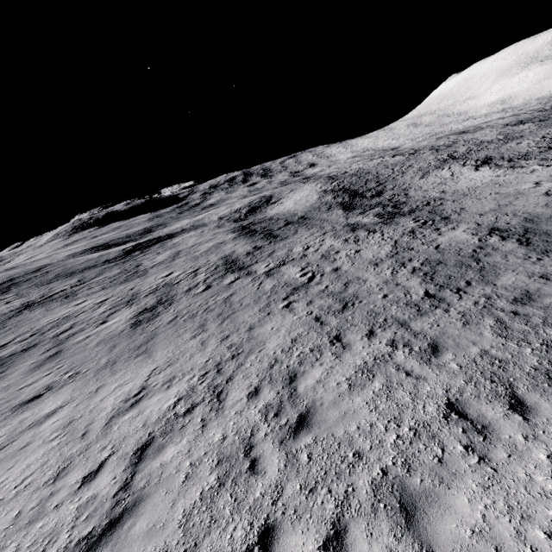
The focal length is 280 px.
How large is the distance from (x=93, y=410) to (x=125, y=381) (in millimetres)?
1407

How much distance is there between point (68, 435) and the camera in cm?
820

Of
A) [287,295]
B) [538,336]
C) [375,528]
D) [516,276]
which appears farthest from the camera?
[287,295]

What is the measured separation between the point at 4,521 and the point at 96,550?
10.0 feet

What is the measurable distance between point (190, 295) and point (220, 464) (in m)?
14.2

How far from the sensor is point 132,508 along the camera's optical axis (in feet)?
17.4

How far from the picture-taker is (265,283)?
677 inches

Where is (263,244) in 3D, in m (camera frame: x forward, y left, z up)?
(27.44, 1.24, 3.13)

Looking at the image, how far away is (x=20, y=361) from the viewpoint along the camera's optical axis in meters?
15.7

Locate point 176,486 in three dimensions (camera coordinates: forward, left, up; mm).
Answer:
(5500, 1985, -4202)

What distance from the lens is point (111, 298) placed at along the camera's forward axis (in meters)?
23.4

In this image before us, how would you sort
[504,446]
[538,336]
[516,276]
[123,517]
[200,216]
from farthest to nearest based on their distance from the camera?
[200,216], [516,276], [538,336], [123,517], [504,446]

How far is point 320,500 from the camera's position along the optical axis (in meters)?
4.47

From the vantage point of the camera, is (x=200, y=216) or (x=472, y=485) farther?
(x=200, y=216)

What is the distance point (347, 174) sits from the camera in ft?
198

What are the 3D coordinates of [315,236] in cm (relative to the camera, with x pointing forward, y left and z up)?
(2528, -359, 359)

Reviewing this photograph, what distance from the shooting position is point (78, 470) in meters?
6.74

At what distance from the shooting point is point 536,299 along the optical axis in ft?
27.6

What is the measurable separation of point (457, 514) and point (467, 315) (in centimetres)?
624

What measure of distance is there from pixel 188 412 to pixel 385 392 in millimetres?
5239

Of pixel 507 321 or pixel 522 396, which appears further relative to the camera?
pixel 507 321

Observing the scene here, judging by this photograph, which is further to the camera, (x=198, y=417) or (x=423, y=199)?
(x=423, y=199)

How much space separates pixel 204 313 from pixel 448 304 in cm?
1135
